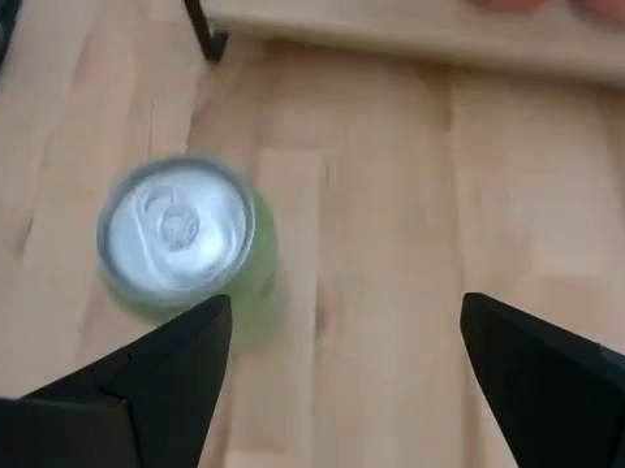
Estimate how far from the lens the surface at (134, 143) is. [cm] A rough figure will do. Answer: 28 cm.
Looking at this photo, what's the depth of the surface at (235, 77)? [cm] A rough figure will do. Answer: 30 cm.
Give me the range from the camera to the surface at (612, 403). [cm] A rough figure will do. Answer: 6 cm.
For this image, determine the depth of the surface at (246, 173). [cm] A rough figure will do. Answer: 28 cm.
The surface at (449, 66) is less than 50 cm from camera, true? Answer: Yes.
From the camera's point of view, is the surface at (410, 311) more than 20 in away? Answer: No.
